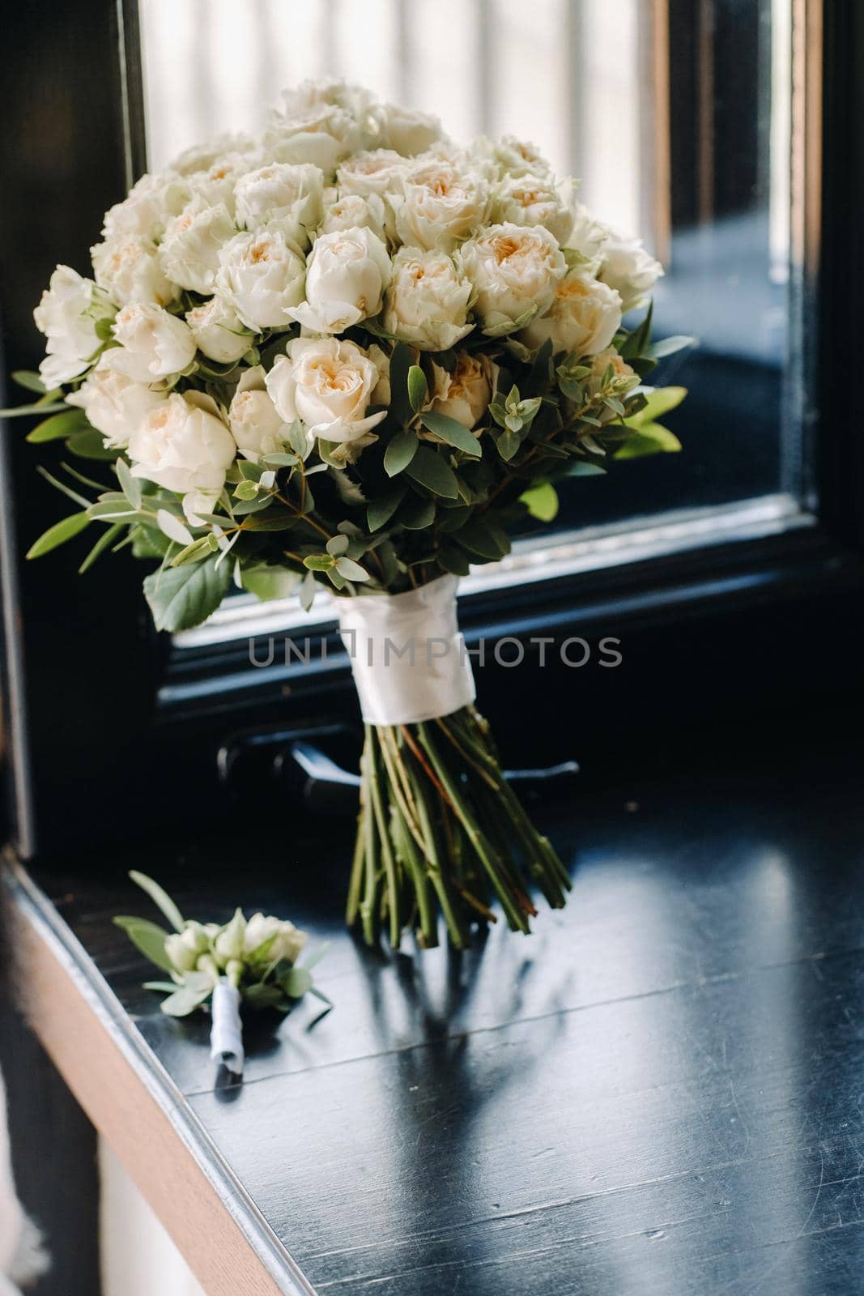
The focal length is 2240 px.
- So how far away from us is the white rose @ 326,386 in this picture in inches? Roughly is fine. Tell me briefly.
- Roughly 33 inches from the viewpoint.
- So how far away from us is the wedding bouquet @ 358,433 in this picture in inches? Roughly is fine. Tell me briefly.
- Roughly 33 inches from the viewpoint.
- So how far away from us is the green leaf @ 185,594 in this picture in inches? Roughly is fine. Tell me briefly.
- Roughly 36 inches from the viewpoint.
